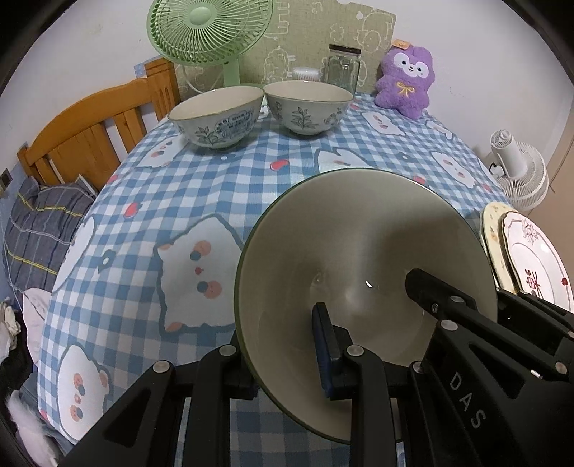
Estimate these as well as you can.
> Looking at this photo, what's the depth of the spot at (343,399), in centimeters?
Around 6.5 cm.
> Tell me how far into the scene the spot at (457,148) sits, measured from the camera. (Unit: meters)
Close to 0.340 m.
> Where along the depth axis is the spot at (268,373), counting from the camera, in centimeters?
About 7.0 cm.
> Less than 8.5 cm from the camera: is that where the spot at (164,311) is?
Nope.
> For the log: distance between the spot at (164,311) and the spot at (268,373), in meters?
Around 0.115 m, point to point.
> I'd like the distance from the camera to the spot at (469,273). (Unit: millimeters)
93 mm, roughly.
